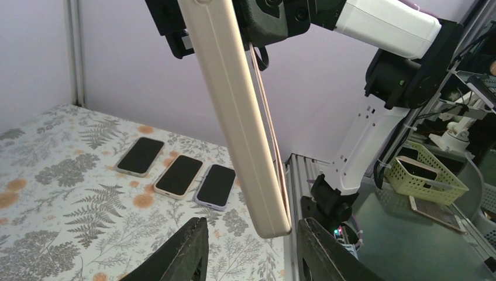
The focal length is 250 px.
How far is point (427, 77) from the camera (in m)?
0.364
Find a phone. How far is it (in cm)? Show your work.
Position in the image: (210, 197)
Edge pixels: (202, 182), (230, 191)
Size in the image = sqrt((230 - 202)^2 + (191 - 182)^2) = 29 px
Real size ≈ 7.1 cm
Distance = focal length * real size / size in the image = 250 * 7.1 / 29 = 61.2 cm
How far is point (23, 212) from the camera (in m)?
0.452
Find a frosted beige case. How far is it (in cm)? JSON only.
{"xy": [209, 16], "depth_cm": 5.7}
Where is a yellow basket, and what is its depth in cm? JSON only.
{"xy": [448, 188], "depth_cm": 80.1}
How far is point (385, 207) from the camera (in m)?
0.752
